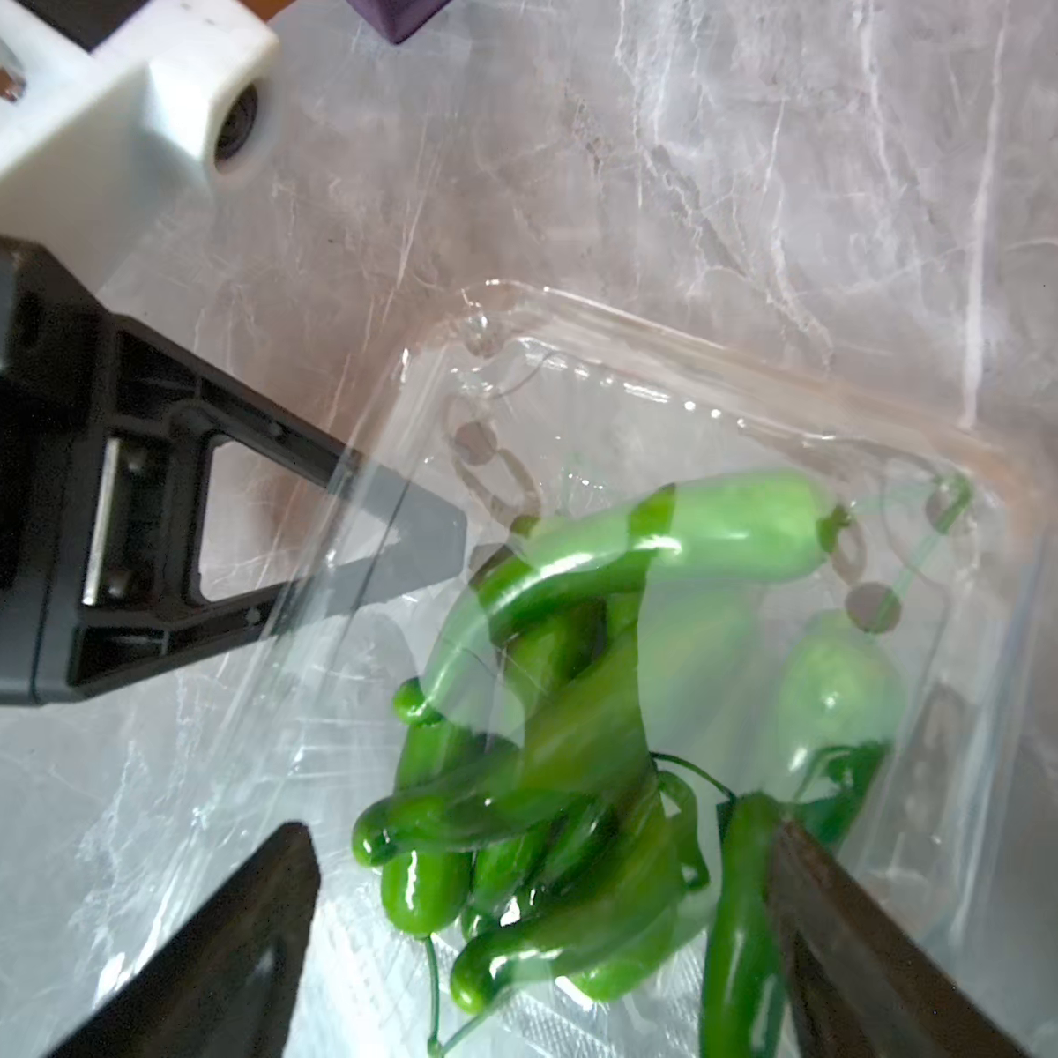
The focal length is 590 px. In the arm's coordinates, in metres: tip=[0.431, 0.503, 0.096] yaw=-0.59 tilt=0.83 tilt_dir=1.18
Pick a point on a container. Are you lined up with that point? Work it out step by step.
Container: pixel (550, 406)
Going straight down, the gripper lands at: (599, 813)
Offset right in the image ≈ -0.013 m
Offset up in the image ≈ 0.120 m
Image right, in the arm's axes = (cos(yaw), sin(yaw)) = (cos(-0.59), sin(-0.59)) = (0.831, -0.556)
Image up, in the arm's axes = (-sin(yaw), cos(yaw)) = (0.556, 0.831)
Move = offset right · image right + offset up · image up = -0.013 · (0.831, -0.556) + 0.120 · (0.556, 0.831) = (0.056, 0.107) m
Target = tip + move = (0.431, 0.503) + (0.056, 0.107) = (0.487, 0.610) m
Distance to move = √(0.056² + 0.107²) = 0.121 m
Lined up (within 0.02 m)? 0.121 ≥ 0.02, so no
